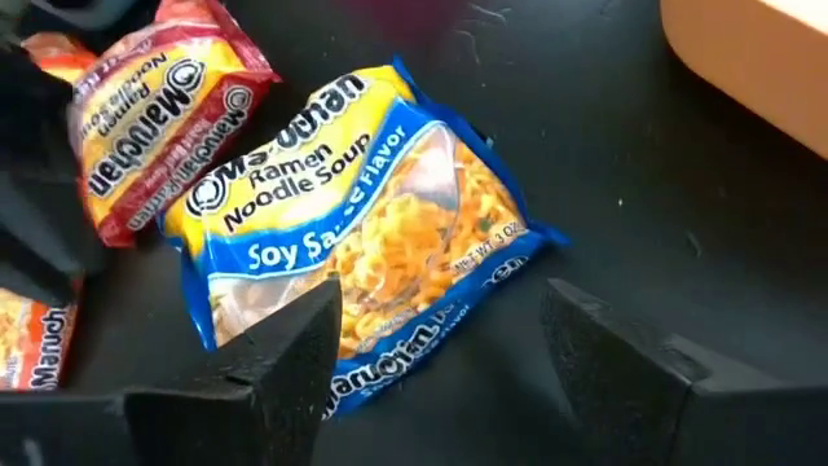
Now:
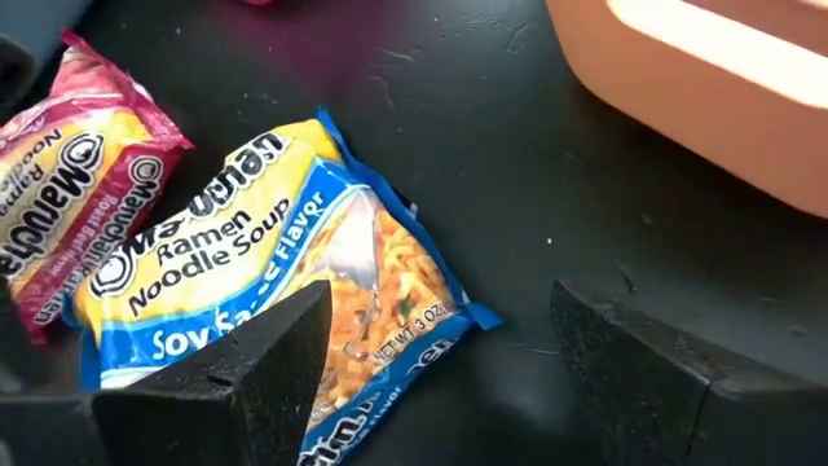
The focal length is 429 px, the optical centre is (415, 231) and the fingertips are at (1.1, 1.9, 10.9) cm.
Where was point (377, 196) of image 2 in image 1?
[455, 130]
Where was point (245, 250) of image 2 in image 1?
[327, 180]
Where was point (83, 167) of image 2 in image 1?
[185, 90]
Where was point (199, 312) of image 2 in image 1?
[289, 230]
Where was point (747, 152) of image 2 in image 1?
out of view
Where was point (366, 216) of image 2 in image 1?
[446, 148]
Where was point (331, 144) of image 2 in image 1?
[407, 88]
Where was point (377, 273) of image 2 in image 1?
[458, 196]
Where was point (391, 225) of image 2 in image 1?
[469, 156]
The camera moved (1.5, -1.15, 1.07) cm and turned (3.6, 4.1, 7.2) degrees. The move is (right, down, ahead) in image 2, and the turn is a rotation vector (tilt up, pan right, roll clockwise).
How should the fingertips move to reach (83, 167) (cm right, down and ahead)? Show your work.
In image 1: (185, 90)
Lens distortion: small
With the camera's turn undone = (185, 90) rotated by (-3.6, -4.1, -7.2) degrees = (133, 146)
Disparity in x = 133 − 83 = 50 px
Pixels from centre = 133 − 415 = -282 px
Depth = (focal length × move right − pixels from centre × move ahead) / disparity = (429 × 1.5 − (-282) × 1.07) / 50 = (643.5 − (-301.74)) / 50 = 945.24 / 50 = 18.9 cm
Right of the camera ≈ -14.8 cm
Down from the camera ≈ -2.9 cm
Offset = (right, down, depth) − fingertips = (-14.8, -2.9, 18.9) − (1.1, 1.9, 10.9) = (-15.9, -4.8, 8.0) cm
Between the fingers? no
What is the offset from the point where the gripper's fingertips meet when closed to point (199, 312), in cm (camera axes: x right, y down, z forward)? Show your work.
In image 1: (289, 230)
Lens distortion: small
With the camera's turn undone = (289, 230) rotated by (-3.6, -4.1, -7.2) degrees = (257, 275)
Disparity in x = 257 − 199 = 58 px
Pixels from centre = 257 − 415 = -158 px
Depth = (focal length × move right − pixels from centre × move ahead) / disparity = (429 × 1.5 − (-158) × 1.07) / 58 = (643.5 − (-169.06)) / 58 = 812.56 / 58 = 14.0 cm
Right of the camera = (x − centre x) × depth / focal length = (199 − 415) × 14.0 / 429 = -7.0 cm
Down from the camera = (y − centre y) × depth / focal length = (312 − 231) × 14.0 / 429 = 2.6 cm
Offset = (right, down, depth) − fingertips = (-7.0, 2.6, 14.0) − (1.1, 1.9, 10.9) = (-8.1, 0.7, 3.1) cm
Between the fingers? no
